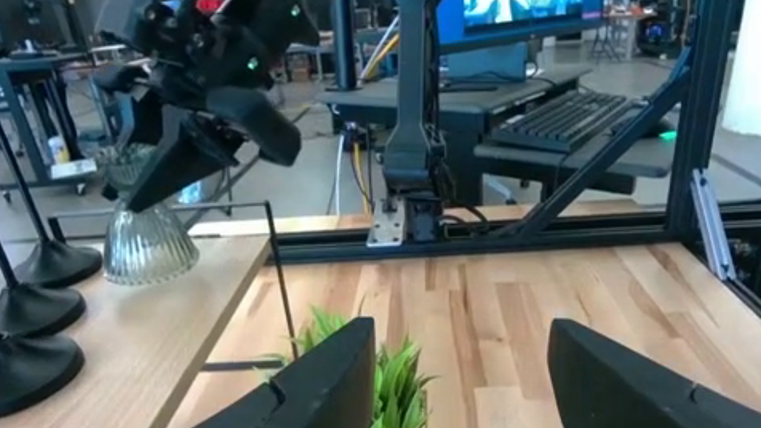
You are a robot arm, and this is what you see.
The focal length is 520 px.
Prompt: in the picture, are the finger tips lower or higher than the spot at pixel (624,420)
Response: Higher.

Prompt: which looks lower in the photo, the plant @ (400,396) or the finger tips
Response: The plant @ (400,396).

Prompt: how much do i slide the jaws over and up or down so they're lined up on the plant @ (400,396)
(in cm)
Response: Left: 2.1 centimeters, down: 14.7 centimeters.

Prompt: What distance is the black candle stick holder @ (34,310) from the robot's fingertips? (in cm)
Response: About 35.2 centimeters.

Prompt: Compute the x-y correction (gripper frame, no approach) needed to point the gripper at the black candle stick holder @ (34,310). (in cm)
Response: Left: 26.5 centimeters, down: 10.0 centimeters.

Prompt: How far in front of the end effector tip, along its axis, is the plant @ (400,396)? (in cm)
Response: About 18.3 centimeters.

